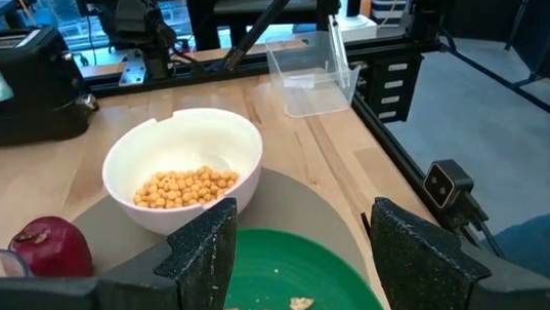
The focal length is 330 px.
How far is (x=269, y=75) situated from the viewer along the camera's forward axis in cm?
72.1

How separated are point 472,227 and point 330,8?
484 millimetres

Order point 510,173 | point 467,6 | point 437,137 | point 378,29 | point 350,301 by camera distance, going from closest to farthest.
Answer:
point 350,301 → point 510,173 → point 437,137 → point 467,6 → point 378,29

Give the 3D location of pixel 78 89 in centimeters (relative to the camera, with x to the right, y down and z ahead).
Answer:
(-35.2, -11.6, 58.2)

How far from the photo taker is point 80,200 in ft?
1.50

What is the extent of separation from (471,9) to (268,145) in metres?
2.99

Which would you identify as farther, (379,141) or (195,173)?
(379,141)

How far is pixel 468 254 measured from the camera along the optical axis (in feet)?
0.22

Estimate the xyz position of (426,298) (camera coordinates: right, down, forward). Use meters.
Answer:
(0.033, 0.031, 0.072)

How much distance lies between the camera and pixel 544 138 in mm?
1864

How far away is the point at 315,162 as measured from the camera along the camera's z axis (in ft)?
1.63

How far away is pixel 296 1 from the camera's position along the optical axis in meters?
0.91

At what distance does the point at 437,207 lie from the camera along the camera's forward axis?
407 millimetres

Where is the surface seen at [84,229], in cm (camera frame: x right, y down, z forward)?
(-24.1, 9.4, 41.3)

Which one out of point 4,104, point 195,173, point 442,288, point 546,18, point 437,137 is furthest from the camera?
point 546,18

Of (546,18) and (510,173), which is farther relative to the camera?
(546,18)

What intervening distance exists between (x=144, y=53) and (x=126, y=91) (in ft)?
0.29

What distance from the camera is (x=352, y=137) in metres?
0.54

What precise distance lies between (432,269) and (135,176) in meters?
0.40

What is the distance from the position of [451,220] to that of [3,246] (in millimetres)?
544

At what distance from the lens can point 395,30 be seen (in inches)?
123.63

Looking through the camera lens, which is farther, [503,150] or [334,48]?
[503,150]

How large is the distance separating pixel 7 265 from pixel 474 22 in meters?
3.39
